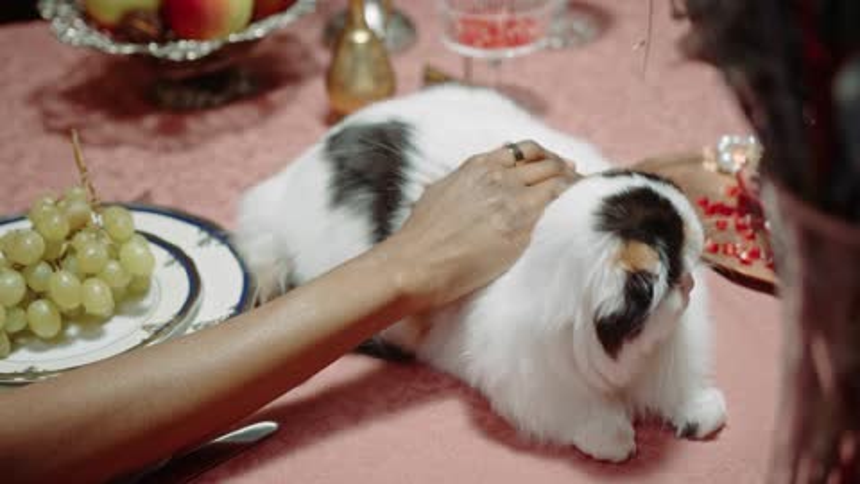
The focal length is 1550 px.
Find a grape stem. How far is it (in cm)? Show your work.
Pixel: (83, 171)
Opposite edges: (72, 129), (95, 210)
Apparent size = √((95 − 72)² + (210 − 129)²) = 84 px
Actual size ≈ 7.0 cm
Distance from the camera = focal length × actual size ÷ apparent size = 1550 × 7.0 ÷ 84 = 129.2 cm
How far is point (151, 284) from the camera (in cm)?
131.1
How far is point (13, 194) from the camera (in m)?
1.54
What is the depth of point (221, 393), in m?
1.14
